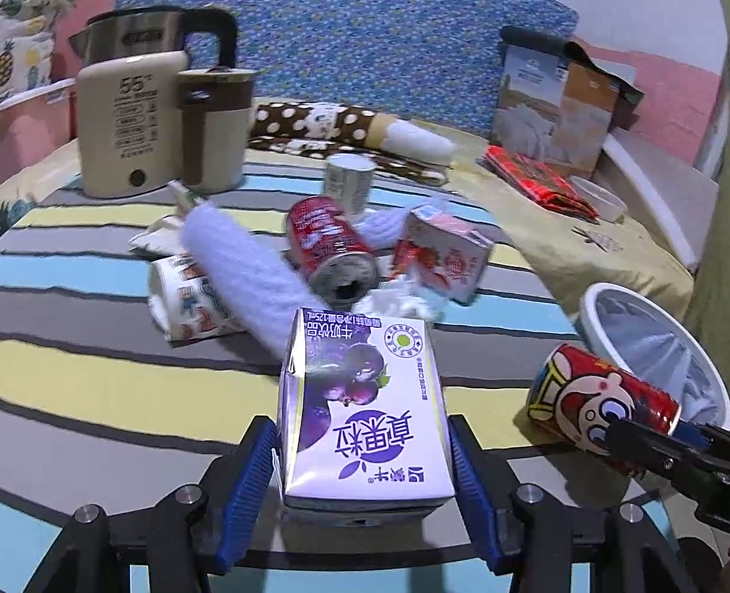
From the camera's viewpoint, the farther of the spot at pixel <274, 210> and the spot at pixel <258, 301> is the spot at pixel <274, 210>.
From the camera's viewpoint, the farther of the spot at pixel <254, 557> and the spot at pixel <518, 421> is the spot at pixel <518, 421>.
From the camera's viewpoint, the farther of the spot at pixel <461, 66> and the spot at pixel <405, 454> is the spot at pixel <461, 66>.
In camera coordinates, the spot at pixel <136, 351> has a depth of 0.182 metres.
